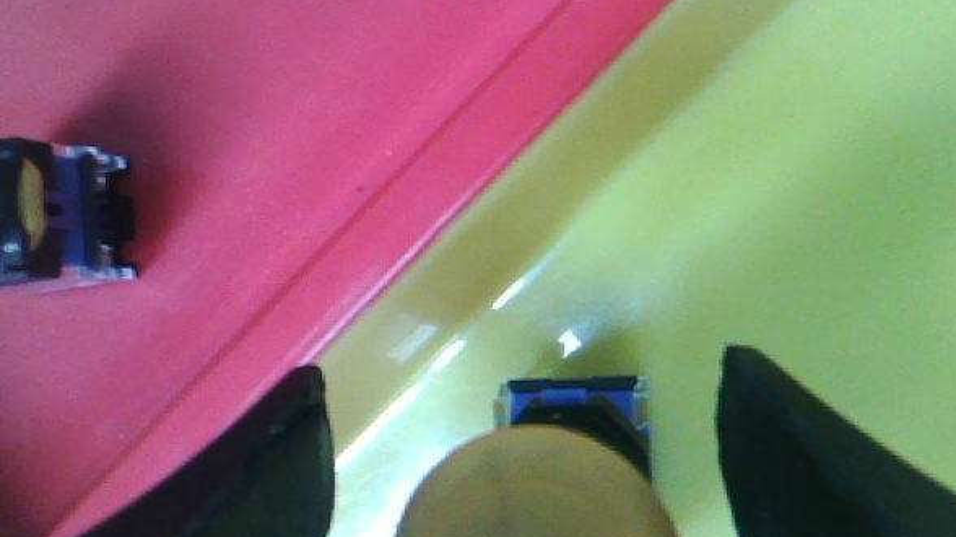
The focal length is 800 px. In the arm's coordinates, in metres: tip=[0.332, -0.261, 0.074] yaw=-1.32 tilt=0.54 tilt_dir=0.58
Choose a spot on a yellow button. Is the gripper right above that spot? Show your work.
Yellow button: pixel (540, 521)
Where the gripper would land: (535, 421)
Offset right in the image ≈ 0.003 m
Offset up in the image ≈ -0.010 m
Image right, in the arm's axes = (cos(yaw), sin(yaw)) = (cos(-1.32), sin(-1.32)) = (0.248, -0.969)
Image up, in the arm's axes = (-sin(yaw), cos(yaw)) = (0.969, 0.248)
Move = offset right × image right + offset up × image up = 0.003 × (0.248, -0.969) + (-0.010) × (0.969, 0.248) = (-0.009, -0.005) m
New position = tip + move = (0.332, -0.261) + (-0.009, -0.005) = (0.323, -0.266) m
Length of the move = √((-0.009)² + (-0.005)²) = 0.010 m
Lined up (within 0.02 m)? 0.010 < 0.02, so yes
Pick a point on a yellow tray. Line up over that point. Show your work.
Yellow tray: pixel (846, 155)
Where the gripper would land: (535, 421)
Offset right in the image ≈ 0.055 m
Offset up in the image ≈ 0.047 m
Image right, in the arm's axes = (cos(yaw), sin(yaw)) = (cos(-1.32), sin(-1.32)) = (0.248, -0.969)
Image up, in the arm's axes = (-sin(yaw), cos(yaw)) = (0.969, 0.248)
Move = offset right × image right + offset up × image up = 0.055 × (0.248, -0.969) + 0.047 × (0.969, 0.248) = (0.059, -0.042) m
New position = tip + move = (0.332, -0.261) + (0.059, -0.042) = (0.391, -0.303) m
Length of the move = √(0.059² + (-0.042)²) = 0.072 m
Lined up to begin with (within 0.02 m)? 0.072 ≥ 0.02, so no
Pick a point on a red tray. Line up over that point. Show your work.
Red tray: pixel (327, 25)
Where the gripper would land: (535, 421)
Offset right in the image ≈ -0.058 m
Offset up in the image ≈ 0.085 m
Image right, in the arm's axes = (cos(yaw), sin(yaw)) = (cos(-1.32), sin(-1.32)) = (0.248, -0.969)
Image up, in the arm's axes = (-sin(yaw), cos(yaw)) = (0.969, 0.248)
Move = offset right × image right + offset up × image up = -0.058 × (0.248, -0.969) + 0.085 × (0.969, 0.248) = (0.068, 0.077) m
New position = tip + move = (0.332, -0.261) + (0.068, 0.077) = (0.400, -0.184) m
Length of the move = √(0.068² + 0.077²) = 0.103 m
Lined up to begin with (within 0.02 m)? 0.103 ≥ 0.02, so no
